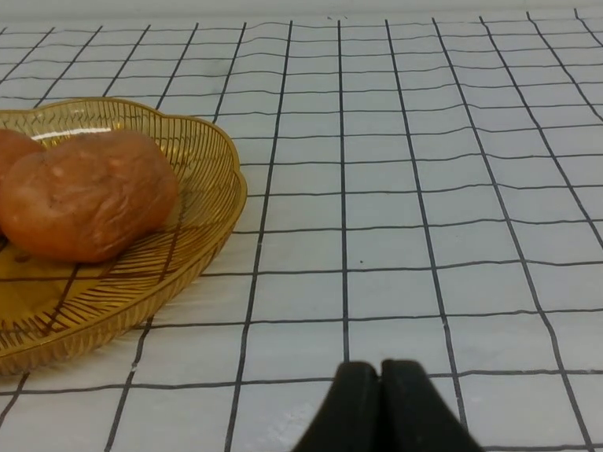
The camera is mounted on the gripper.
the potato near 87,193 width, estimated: 8.9 cm
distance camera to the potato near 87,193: 35.5 cm
